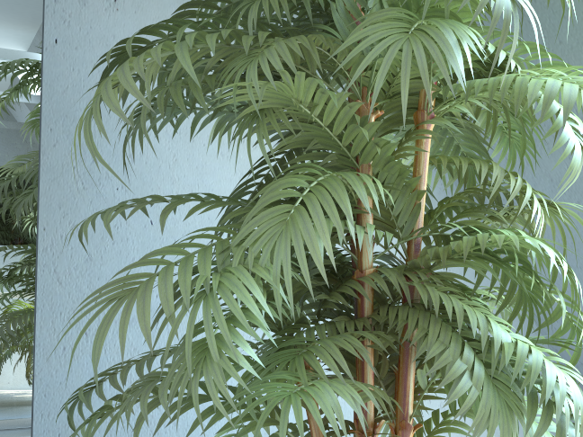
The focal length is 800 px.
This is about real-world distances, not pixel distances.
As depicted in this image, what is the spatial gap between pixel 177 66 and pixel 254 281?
34cm

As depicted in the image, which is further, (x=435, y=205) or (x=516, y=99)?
(x=435, y=205)

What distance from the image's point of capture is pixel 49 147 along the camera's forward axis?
212 centimetres

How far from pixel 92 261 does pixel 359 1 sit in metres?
1.19

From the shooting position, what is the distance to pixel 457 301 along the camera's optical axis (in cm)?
111

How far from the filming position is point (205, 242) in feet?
7.47

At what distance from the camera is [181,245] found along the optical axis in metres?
1.06

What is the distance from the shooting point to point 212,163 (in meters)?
2.30

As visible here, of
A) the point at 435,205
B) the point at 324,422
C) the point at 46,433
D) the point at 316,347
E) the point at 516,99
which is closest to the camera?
the point at 516,99

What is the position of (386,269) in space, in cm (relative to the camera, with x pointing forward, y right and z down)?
(120, 14, 8)

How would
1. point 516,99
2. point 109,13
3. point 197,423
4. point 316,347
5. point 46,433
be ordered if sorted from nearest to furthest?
point 516,99 → point 316,347 → point 197,423 → point 46,433 → point 109,13

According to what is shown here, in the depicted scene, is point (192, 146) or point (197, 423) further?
point (192, 146)

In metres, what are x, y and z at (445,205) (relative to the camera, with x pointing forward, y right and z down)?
(1.34, 0.26, -0.02)

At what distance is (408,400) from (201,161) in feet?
4.03

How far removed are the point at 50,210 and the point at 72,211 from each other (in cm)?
5

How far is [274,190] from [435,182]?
71 cm

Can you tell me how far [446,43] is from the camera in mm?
888

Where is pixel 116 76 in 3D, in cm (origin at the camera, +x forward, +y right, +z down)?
(100, -21, -17)

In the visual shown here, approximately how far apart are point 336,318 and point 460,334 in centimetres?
19

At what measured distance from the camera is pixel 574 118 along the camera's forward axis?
107 centimetres

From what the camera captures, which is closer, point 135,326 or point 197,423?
point 197,423

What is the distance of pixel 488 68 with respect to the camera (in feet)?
4.42

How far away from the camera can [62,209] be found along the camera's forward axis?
2123 millimetres
